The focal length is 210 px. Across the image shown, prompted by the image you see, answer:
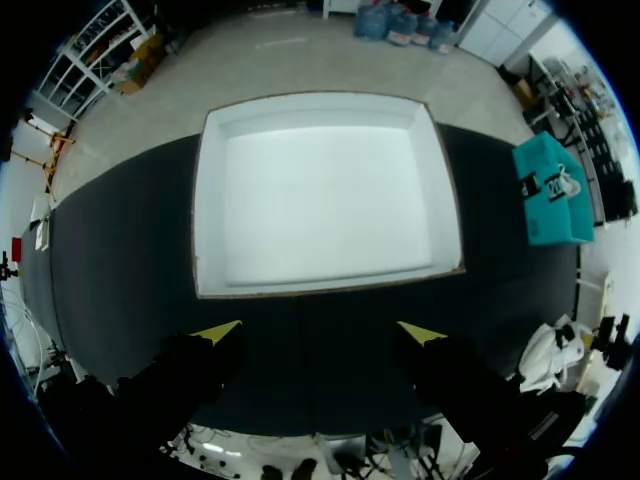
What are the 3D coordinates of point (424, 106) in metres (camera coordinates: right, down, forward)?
(0.179, -0.241, 0.275)

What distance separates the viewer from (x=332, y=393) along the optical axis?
13.25 inches

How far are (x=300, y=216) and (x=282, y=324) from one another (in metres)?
0.187

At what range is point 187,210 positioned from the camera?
348 millimetres

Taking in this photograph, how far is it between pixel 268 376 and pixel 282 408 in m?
0.087

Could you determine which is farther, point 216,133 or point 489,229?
point 489,229

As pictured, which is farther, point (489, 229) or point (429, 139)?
point (489, 229)

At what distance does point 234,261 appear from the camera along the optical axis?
344mm

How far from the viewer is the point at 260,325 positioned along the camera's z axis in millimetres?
340

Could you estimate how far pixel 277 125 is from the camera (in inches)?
13.54

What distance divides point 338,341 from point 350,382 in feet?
0.314

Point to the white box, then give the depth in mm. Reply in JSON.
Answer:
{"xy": [321, 196], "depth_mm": 356}

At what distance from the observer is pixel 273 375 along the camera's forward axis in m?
0.335

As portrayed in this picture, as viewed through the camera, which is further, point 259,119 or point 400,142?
point 400,142

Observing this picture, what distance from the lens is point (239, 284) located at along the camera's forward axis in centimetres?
34.1

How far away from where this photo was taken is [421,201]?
1.188ft

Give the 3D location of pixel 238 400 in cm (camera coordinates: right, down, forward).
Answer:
(-17.2, 32.4, 32.9)

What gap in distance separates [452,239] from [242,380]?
0.451m
